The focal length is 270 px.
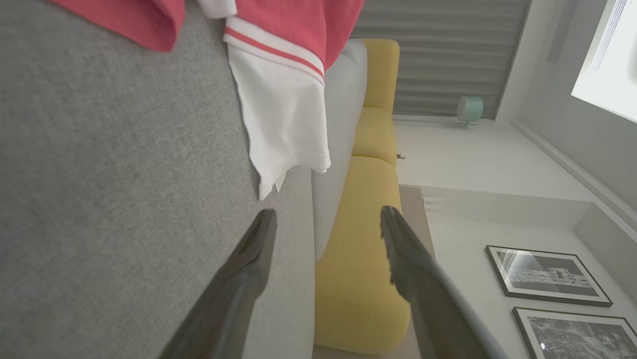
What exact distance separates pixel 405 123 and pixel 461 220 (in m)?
1.689

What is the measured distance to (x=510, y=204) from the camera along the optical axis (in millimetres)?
1996

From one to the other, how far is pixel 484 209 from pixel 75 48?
2412 millimetres

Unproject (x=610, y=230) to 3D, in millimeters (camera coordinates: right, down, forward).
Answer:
(1965, 339, 1649)

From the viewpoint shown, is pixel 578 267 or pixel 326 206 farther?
pixel 578 267

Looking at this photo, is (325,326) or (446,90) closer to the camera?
(325,326)

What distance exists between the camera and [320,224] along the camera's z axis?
83.0 centimetres

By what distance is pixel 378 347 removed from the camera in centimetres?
91.7

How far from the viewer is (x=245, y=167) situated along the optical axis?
0.658ft

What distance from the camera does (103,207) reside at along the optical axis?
104 mm

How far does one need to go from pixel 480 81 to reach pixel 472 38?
20.66 inches

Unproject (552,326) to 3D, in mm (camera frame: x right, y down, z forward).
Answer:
(1203, 756, 1259)

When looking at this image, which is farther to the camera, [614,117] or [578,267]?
[614,117]

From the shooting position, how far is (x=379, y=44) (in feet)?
8.823

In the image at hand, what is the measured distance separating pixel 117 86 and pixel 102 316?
0.305ft

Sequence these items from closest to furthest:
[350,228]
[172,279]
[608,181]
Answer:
[172,279]
[350,228]
[608,181]

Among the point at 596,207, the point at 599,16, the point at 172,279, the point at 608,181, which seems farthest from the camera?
the point at 599,16

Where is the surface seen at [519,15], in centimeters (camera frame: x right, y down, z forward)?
(224.8, -184.5, 292.1)

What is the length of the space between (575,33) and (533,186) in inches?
70.67

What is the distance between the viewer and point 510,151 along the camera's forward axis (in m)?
2.666

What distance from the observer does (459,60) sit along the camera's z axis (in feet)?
10.848

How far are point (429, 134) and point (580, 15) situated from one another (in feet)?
5.883

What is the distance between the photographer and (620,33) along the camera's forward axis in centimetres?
199.2
